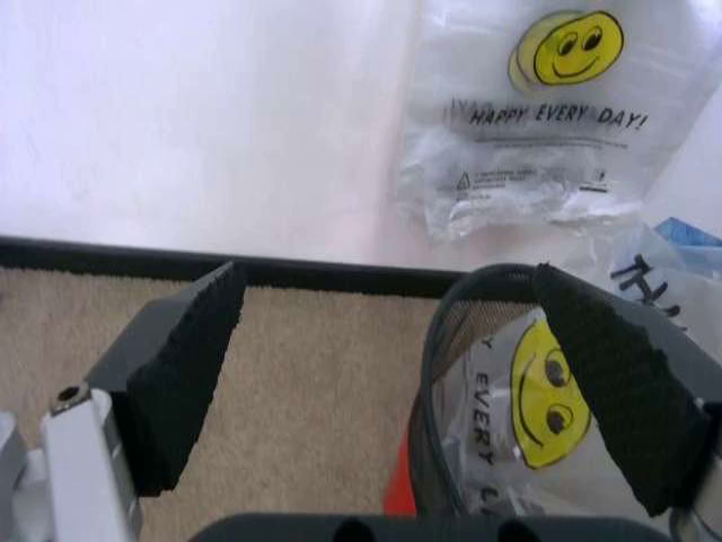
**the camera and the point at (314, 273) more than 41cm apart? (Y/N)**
Y

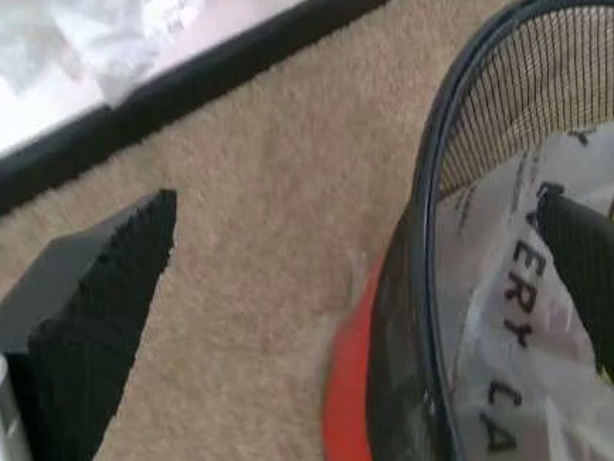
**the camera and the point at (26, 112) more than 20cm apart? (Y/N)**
Y

